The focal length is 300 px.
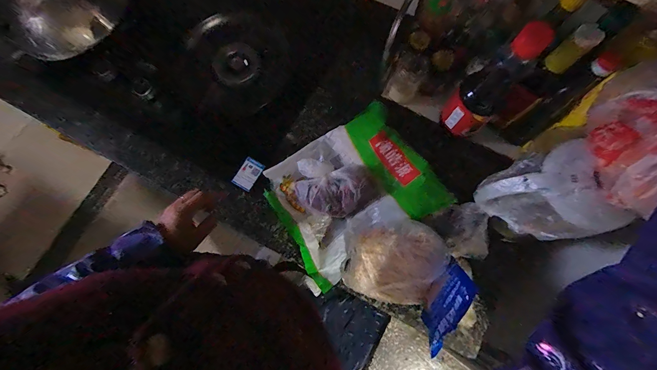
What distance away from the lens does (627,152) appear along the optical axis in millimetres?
350

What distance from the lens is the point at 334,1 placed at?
0.678m

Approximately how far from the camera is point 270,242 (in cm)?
61.5

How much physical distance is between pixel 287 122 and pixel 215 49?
0.218 m

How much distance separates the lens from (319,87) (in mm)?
689

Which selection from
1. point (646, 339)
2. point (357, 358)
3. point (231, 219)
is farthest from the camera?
point (357, 358)

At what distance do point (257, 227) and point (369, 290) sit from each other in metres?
0.260

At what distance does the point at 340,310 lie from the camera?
131.0cm

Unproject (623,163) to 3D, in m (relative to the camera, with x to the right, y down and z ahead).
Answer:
(0.355, -0.026, 0.354)

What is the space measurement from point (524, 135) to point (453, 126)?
126 millimetres

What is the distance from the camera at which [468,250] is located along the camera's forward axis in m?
0.557

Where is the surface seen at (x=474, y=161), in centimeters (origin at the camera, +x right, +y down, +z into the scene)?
(30.1, -4.8, 60.7)

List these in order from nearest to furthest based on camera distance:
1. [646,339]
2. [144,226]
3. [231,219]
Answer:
1. [646,339]
2. [144,226]
3. [231,219]

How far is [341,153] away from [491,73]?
0.300 m

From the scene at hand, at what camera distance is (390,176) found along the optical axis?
0.591m

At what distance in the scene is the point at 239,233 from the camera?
0.622 m

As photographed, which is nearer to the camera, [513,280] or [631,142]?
[631,142]

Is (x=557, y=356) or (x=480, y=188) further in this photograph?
(x=480, y=188)

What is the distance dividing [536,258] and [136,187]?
0.835 meters

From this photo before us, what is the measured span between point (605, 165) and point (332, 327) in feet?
3.899

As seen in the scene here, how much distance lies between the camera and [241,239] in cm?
62.0

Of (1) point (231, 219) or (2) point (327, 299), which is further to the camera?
(2) point (327, 299)

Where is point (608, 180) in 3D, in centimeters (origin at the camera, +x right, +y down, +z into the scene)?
(35.2, -0.6, 37.1)
